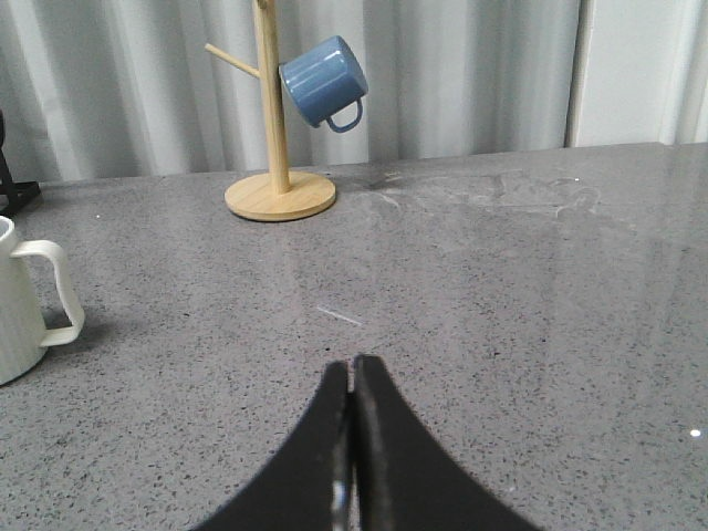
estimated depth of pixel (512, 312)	41 centimetres
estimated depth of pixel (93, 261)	53 centimetres
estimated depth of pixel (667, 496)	26 centimetres
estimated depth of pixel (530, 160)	71 centimetres
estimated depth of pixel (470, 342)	38 centimetres
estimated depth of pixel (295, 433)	8 centimetres
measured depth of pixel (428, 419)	31 centimetres
